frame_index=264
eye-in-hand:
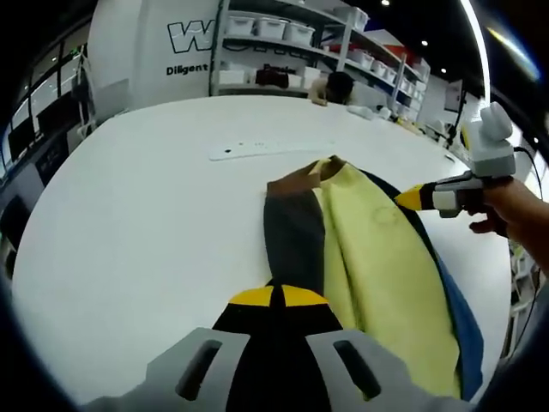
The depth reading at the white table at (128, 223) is 14.6 cm.
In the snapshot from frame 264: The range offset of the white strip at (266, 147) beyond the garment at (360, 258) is 15.8 cm.
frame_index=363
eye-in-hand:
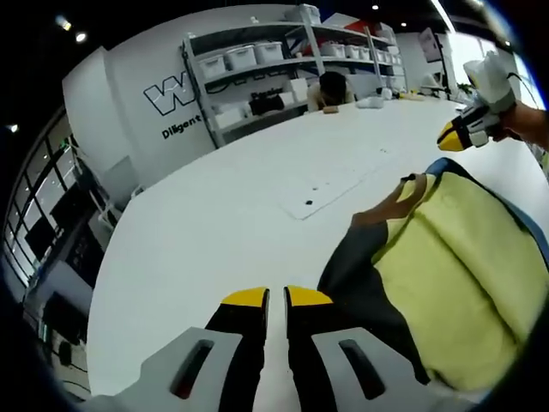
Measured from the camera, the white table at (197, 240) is 26.2 cm away.
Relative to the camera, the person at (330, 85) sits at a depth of 114.5 cm.
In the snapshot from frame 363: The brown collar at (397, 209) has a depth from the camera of 17.0 cm.
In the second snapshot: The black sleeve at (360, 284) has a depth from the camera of 13.6 cm.
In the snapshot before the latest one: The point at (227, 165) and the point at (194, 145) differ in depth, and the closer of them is the point at (227, 165).
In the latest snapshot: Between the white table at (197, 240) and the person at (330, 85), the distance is 142.7 cm.
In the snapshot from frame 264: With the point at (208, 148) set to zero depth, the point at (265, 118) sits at 16.4 cm.
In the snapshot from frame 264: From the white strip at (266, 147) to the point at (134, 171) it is 22.5 cm.
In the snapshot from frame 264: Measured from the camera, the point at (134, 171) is 21.1 cm away.
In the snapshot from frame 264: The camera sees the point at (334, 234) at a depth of 16.6 cm.
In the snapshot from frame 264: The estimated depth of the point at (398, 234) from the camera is 16.9 cm.
